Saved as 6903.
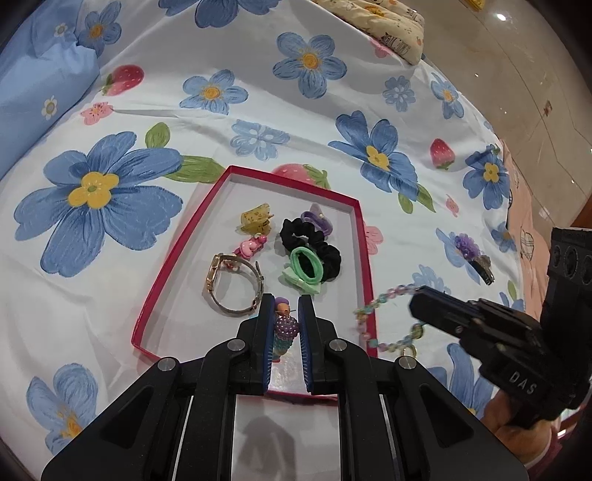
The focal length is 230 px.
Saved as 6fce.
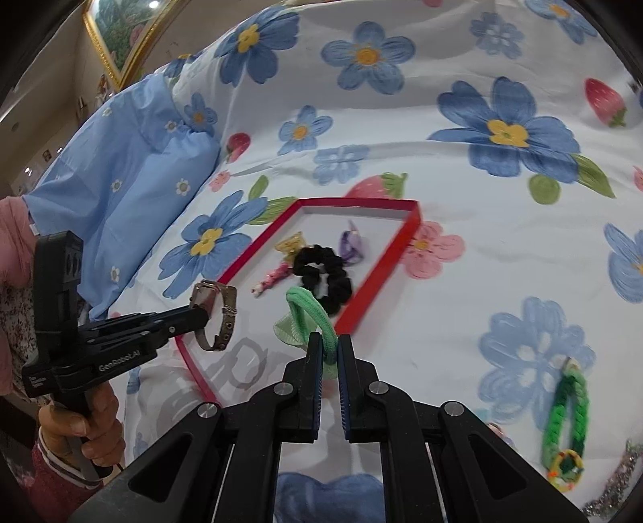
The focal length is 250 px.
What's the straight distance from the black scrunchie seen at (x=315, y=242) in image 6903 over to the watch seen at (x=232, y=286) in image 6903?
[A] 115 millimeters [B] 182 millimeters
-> [A]
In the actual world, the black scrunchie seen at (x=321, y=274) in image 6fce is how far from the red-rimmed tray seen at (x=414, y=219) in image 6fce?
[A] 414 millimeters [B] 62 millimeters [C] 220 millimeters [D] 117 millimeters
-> [D]
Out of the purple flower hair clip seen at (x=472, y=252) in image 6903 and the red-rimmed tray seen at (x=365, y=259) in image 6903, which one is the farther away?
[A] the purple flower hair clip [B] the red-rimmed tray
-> [A]
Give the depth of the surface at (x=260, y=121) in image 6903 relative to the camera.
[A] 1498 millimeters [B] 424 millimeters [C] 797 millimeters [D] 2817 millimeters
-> [B]
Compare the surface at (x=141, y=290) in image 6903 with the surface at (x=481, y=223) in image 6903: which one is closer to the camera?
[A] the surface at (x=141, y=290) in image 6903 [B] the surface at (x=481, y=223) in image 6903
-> [A]
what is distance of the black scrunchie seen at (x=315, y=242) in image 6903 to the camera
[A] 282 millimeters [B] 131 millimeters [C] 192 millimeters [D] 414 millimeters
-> [A]
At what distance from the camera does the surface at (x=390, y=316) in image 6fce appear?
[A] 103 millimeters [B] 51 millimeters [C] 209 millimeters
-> [C]
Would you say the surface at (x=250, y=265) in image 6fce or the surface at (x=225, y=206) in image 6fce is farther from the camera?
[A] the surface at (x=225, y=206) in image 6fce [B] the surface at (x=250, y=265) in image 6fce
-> [A]
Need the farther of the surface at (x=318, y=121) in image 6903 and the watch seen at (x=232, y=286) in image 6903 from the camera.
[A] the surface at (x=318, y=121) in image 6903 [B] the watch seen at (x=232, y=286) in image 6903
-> [A]
